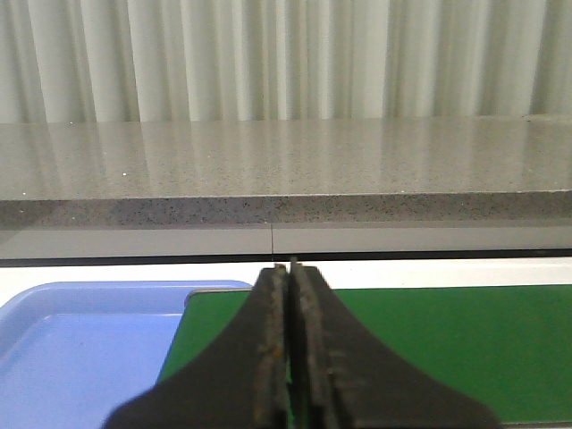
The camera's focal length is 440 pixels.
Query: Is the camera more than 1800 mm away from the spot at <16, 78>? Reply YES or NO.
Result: NO.
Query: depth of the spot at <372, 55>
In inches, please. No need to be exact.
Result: 40 in.
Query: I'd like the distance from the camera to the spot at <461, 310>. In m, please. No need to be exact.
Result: 0.36 m.
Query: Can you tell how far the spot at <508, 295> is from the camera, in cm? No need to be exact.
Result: 38 cm.
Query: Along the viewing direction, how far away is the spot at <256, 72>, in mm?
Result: 1043 mm.
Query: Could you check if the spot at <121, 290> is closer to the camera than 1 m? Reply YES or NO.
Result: YES.
